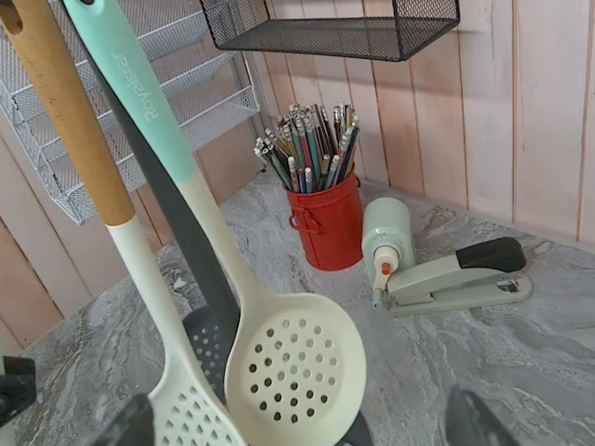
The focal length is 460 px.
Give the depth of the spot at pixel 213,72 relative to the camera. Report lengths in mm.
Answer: 724mm
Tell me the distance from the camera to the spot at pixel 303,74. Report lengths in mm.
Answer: 782mm
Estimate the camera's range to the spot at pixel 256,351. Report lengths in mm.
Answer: 343mm
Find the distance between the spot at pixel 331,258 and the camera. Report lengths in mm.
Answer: 605mm
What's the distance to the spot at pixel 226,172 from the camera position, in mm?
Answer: 857mm
